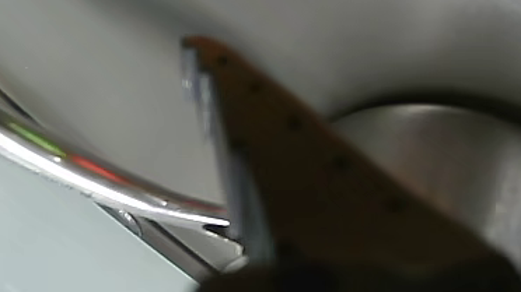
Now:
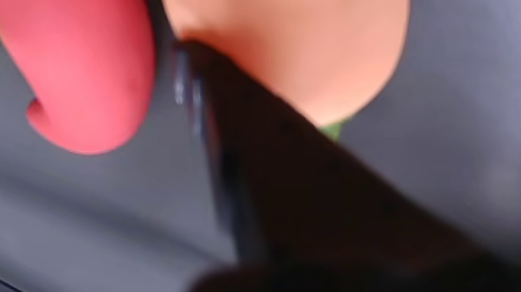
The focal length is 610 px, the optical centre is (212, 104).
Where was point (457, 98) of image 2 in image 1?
out of view
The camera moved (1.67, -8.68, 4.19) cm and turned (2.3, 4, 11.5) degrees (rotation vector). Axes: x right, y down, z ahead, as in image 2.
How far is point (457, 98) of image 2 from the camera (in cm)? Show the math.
In image 1: out of view, so can't triangulate
Depth by eye ≈ 15.1 cm
